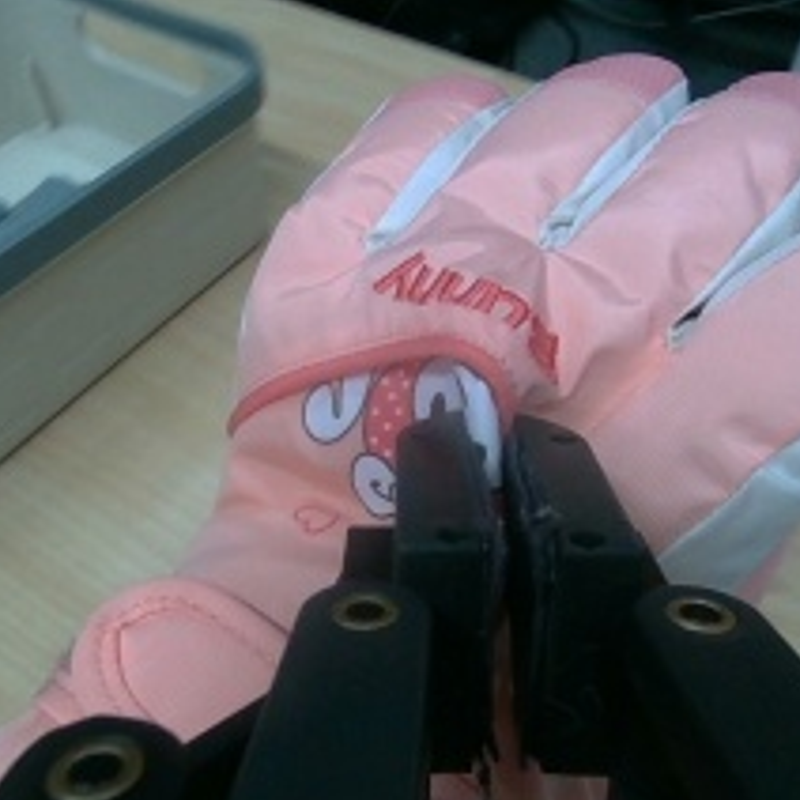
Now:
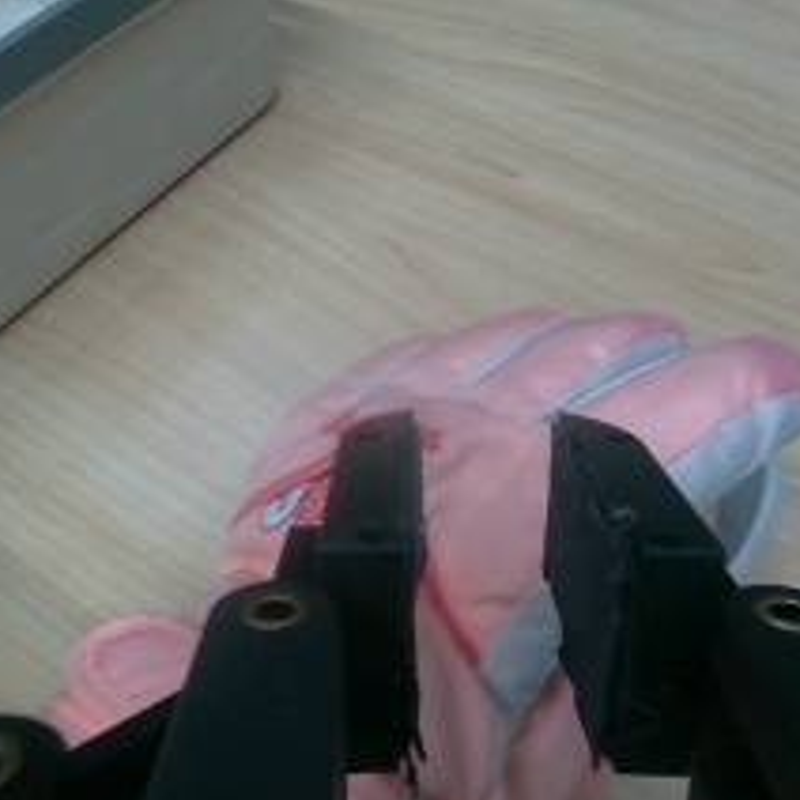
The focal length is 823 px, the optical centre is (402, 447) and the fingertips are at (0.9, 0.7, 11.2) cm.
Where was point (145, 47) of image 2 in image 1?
[158, 208]
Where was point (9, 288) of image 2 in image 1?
[33, 409]
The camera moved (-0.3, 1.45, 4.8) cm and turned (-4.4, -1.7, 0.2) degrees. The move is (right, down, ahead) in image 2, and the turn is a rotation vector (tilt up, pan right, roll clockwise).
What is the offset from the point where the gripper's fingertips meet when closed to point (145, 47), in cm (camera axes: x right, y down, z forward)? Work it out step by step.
Match in image 1: (158, 208)
Lens distortion: small
With the camera's turn undone = (158, 208) rotated by (4.4, 1.7, -0.2) degrees = (178, 141)
Shift in y = 141 - 47 = 94 px
Pixels from centre = 141 - 447 = -306 px
Depth = (focal length * move down - pixels from centre * move ahead) / shift = (823 * 1.45 - (-306) * 4.8) / 94 = (1193.35 - (-1468.8)) / 94 = 2662.15 / 94 = 28.3 cm
Right of the camera ~ -8.9 cm
Down from the camera ~ -13.9 cm
Offset = (right, down, depth) - fingertips = (-8.9, -13.9, 28.3) - (0.9, 0.7, 11.2) = (-9.8, -14.6, 17.1) cm
Between the fingers? no
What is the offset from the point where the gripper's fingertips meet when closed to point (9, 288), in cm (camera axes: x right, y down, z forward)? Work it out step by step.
Match in image 1: (33, 409)
Lens distortion: small
With the camera's turn undone = (33, 409) rotated by (4.4, 1.7, -0.2) degrees = (59, 347)
Shift in y = 347 - 288 = 59 px
Pixels from centre = 347 - 447 = -100 px
Depth = (focal length * move down - pixels from centre * move ahead) / shift = (823 * 1.45 - (-100) * 4.8) / 59 = (1193.35 - (-480)) / 59 = 1673.35 / 59 = 28.4 cm
Right of the camera = (x - centre x) * depth / focal length = (9 - 402) * 28.4 / 823 = -13.6 cm
Down from the camera = (y - centre y) * depth / focal length = (288 - 447) * 28.4 / 823 = -5.5 cm
Offset = (right, down, depth) - fingertips = (-13.6, -5.5, 28.4) - (0.9, 0.7, 11.2) = (-14.5, -6.2, 17.2) cm
Between the fingers? no
